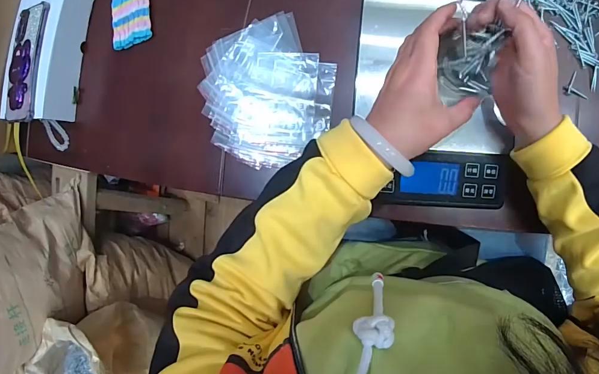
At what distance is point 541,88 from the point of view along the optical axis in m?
0.21

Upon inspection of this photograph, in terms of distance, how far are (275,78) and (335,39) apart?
0.08m

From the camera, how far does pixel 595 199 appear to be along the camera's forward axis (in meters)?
0.23

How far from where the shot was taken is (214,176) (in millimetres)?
433

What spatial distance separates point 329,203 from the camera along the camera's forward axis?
285 mm

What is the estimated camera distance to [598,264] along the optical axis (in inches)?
9.17

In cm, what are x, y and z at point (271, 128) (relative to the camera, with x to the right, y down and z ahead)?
(-3.2, -6.3, 40.6)

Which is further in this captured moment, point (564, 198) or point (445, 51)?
point (445, 51)

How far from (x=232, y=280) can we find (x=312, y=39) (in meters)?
0.27

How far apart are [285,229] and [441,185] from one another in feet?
0.57

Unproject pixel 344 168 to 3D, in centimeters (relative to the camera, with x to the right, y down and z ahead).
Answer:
(3.5, -1.4, 28.1)

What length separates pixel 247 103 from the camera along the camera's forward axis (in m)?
0.41

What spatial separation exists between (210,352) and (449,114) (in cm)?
26.9

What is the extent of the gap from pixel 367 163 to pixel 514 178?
189 mm

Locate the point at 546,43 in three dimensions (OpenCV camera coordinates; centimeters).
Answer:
(17.6, -10.7, 21.3)

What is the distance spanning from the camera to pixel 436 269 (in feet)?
1.22

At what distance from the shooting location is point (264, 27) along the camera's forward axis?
0.40 m

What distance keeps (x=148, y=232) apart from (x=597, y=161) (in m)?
1.02

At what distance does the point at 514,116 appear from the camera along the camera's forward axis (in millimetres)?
250
